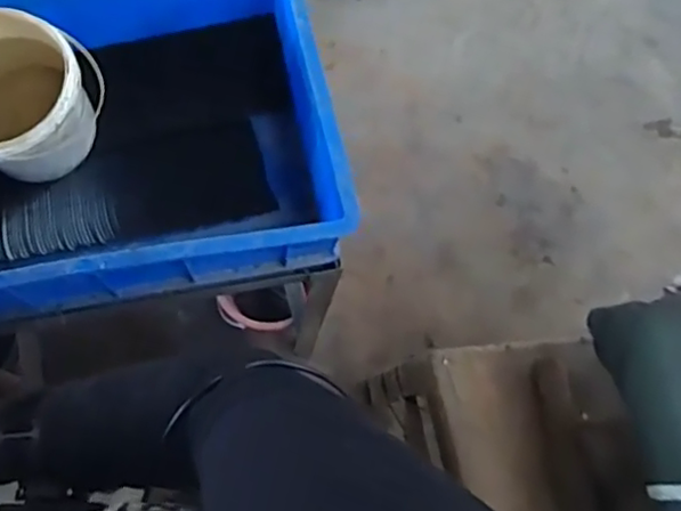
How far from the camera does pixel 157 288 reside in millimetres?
742

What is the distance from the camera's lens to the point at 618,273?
150.4 cm

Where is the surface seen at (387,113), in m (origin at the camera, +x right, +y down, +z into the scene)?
(0.101, -0.321, 1.535)

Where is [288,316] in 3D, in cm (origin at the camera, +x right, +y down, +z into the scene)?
(-9.8, 10.7, 123.3)

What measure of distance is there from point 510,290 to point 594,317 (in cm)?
69.2

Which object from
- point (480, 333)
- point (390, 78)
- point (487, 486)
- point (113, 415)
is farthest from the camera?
point (390, 78)

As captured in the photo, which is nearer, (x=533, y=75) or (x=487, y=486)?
(x=487, y=486)

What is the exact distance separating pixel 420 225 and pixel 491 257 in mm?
155

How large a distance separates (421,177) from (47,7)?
973 millimetres

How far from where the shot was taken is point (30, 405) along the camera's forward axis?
1.365 feet

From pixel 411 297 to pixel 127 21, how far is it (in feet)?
2.962

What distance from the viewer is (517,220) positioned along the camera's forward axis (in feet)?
4.935

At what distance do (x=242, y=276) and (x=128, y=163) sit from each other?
20.0cm

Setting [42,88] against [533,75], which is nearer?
[42,88]

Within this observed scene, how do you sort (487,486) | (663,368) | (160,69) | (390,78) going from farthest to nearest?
(390,78) → (487,486) → (160,69) → (663,368)

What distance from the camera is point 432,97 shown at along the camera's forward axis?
153.0 centimetres

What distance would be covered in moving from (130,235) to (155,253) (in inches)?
7.00

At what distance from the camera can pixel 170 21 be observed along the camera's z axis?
2.454ft

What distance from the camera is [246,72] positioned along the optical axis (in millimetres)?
809

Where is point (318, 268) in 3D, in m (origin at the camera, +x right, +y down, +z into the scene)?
(-0.027, 0.013, 0.776)

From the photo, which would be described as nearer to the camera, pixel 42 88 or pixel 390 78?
pixel 42 88

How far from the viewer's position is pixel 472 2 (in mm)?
1558

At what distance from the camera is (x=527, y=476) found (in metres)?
0.927
